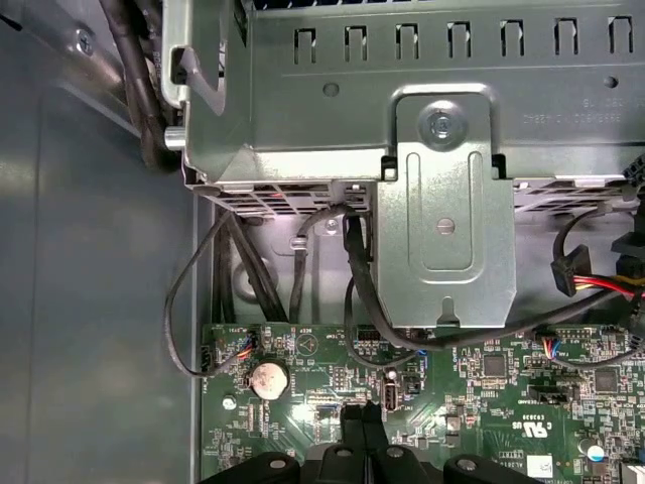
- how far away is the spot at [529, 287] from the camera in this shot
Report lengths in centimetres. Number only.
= 23.0
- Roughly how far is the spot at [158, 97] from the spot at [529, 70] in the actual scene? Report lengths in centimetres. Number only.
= 13.1
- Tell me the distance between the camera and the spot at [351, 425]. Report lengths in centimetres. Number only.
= 13.2
